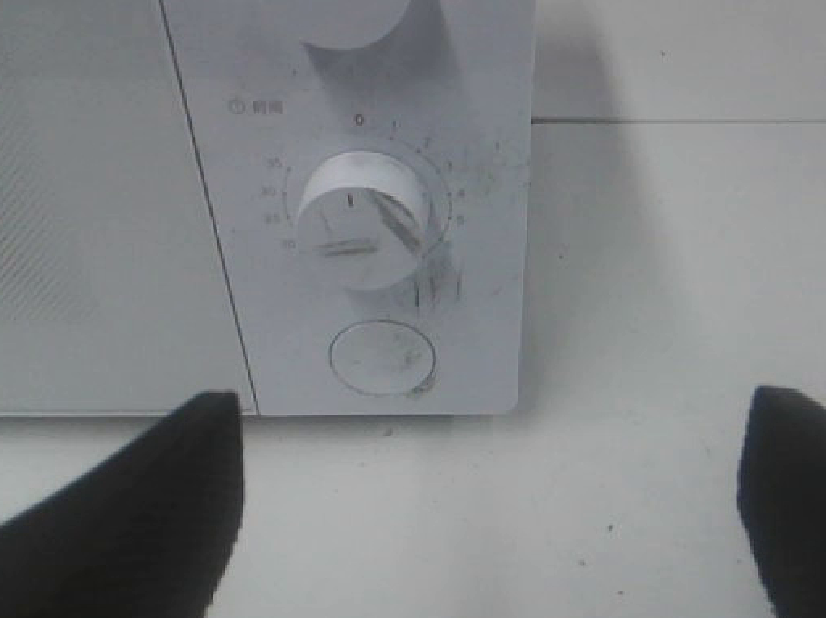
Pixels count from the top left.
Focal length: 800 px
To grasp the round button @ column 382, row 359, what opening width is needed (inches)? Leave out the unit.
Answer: 1.4
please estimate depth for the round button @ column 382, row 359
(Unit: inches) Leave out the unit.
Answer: 10.9
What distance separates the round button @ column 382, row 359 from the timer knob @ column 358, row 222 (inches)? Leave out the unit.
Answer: 2.8
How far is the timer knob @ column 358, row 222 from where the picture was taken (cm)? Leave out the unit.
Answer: 22.4
